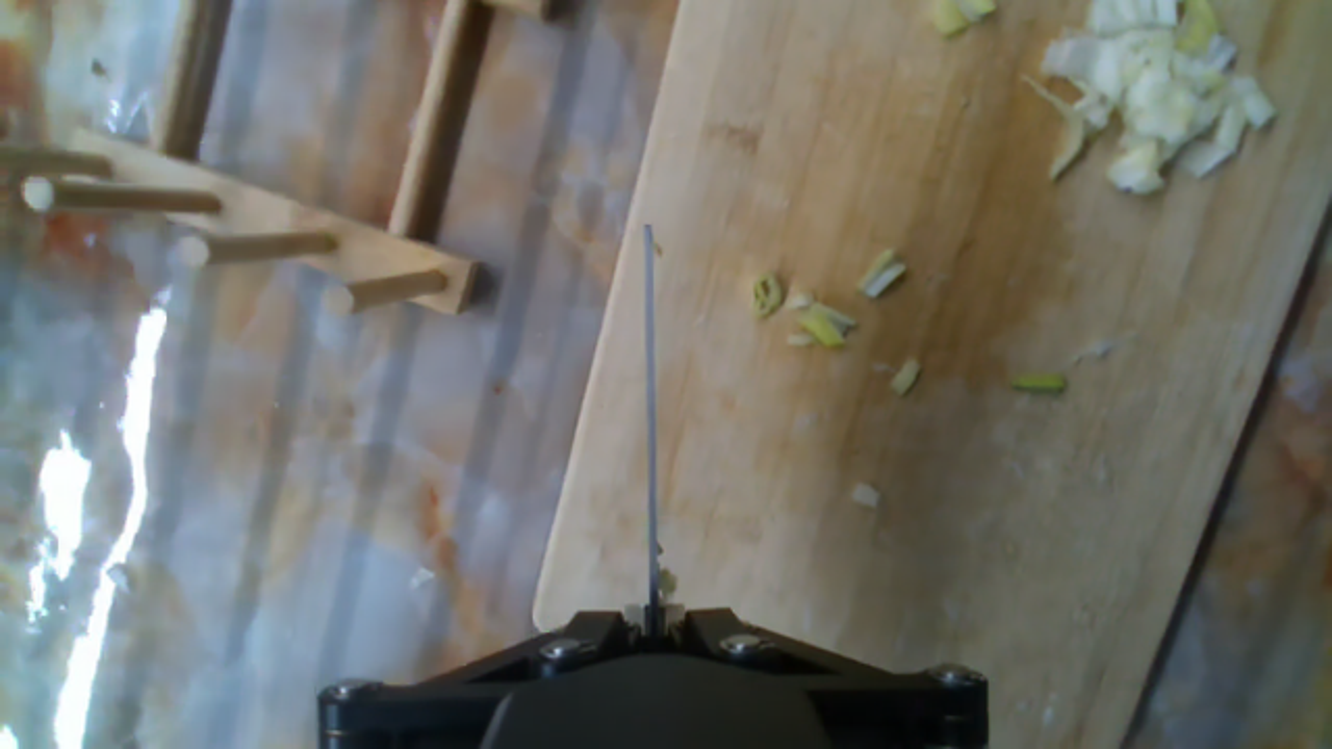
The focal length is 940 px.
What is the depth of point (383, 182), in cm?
36.2
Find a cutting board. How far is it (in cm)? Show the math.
Location: (854, 136)
Endpoints: (625, 242), (1254, 396)
Size in the image = sqrt((1254 - 625)^2 + (396 - 242)^2) = 648 px
Real size: about 23.4 cm
Depth = focal length * real size / size in the image = 940 * 23.4 / 648 = 33.9 cm
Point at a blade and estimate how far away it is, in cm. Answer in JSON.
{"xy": [650, 242], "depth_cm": 34.1}
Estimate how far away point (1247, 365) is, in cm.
33.9
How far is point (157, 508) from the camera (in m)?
0.389
